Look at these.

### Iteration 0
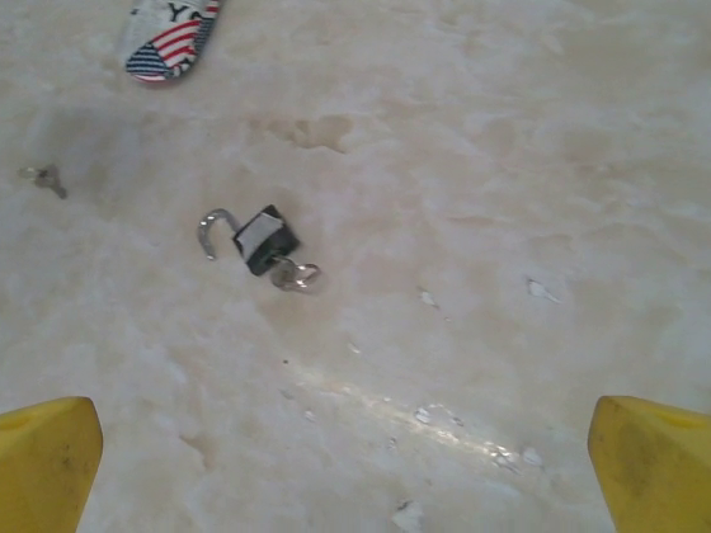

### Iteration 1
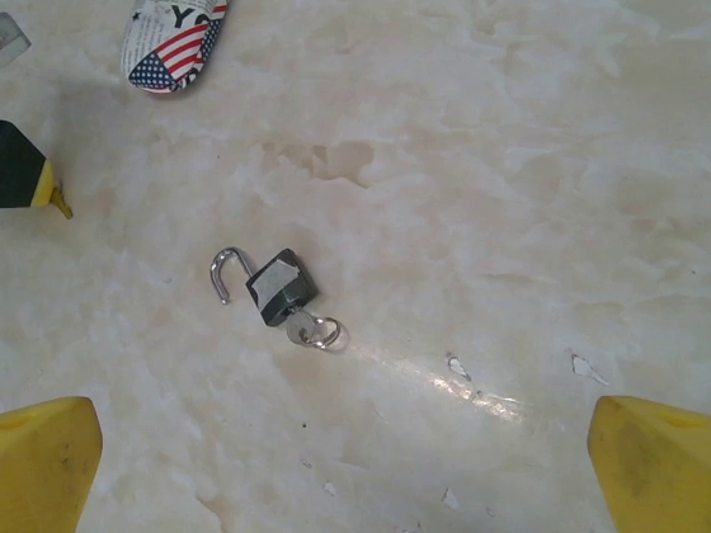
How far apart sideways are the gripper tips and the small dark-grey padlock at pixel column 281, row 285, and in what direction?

31 millimeters to the left

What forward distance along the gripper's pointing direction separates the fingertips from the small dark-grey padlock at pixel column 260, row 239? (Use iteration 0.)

182 millimeters

